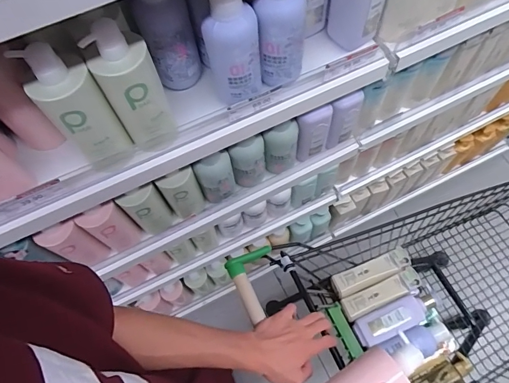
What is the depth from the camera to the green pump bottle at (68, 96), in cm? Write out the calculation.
Edges: (33, 43), (107, 164)
Actual size across the line of sight ≈ 19.9 cm
Apparent size = √((107 - 33)² + (164 - 43)²) = 142 px
Focal length ≈ 370 px
Depth = focal length · actual size / apparent size = 370 · 19.9 / 142 = 51.9 cm
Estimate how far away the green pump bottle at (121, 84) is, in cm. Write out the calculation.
Edges: (100, 18), (158, 145)
Actual size across the line of sight ≈ 19.9 cm
Apparent size = √((158 - 100)² + (145 - 18)²) = 140 px
Depth = focal length · actual size / apparent size = 370 · 19.9 / 140 = 52.6 cm
